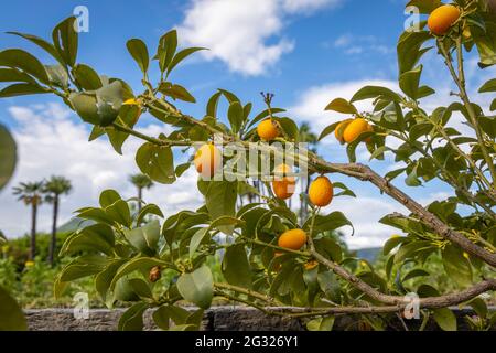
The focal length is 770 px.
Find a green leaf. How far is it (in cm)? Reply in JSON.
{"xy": [42, 45], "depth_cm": 79.8}
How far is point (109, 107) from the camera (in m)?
0.742
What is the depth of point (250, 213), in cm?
90.0
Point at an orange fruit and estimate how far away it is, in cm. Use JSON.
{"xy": [443, 19], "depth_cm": 89.8}
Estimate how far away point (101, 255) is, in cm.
88.8
